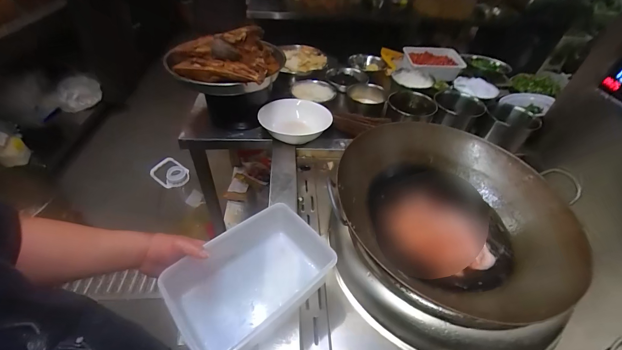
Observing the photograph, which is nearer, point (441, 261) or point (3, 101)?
point (441, 261)

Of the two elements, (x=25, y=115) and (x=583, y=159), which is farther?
(x=25, y=115)

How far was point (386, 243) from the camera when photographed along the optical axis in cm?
63.9

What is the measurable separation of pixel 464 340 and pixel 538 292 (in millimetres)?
143

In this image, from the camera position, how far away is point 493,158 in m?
0.69

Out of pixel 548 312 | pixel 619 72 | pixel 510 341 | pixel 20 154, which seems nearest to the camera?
pixel 548 312

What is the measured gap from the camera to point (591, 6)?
1.82 metres

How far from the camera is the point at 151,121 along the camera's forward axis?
202.7cm

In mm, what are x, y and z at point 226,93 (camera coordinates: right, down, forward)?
(-233, -226, 778)

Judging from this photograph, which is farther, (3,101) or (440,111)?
(3,101)

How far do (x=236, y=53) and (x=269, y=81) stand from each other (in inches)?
4.74

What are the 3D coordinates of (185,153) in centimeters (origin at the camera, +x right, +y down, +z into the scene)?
(-94.2, -16.0, 210.0)

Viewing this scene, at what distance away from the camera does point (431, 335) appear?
0.49 m

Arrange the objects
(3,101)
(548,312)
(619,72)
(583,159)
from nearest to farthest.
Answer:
1. (548,312)
2. (619,72)
3. (583,159)
4. (3,101)

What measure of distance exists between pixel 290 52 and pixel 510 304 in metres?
1.03

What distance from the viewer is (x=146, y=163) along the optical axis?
2.05m

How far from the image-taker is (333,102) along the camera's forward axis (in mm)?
1107

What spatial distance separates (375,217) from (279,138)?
1.144ft

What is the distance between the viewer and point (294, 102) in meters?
0.92

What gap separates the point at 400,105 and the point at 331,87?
0.960 feet

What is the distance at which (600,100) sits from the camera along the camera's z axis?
720 millimetres

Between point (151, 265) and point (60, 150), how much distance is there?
6.628 ft

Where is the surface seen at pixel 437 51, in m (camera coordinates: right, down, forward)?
(0.460, -0.448, 1.018)
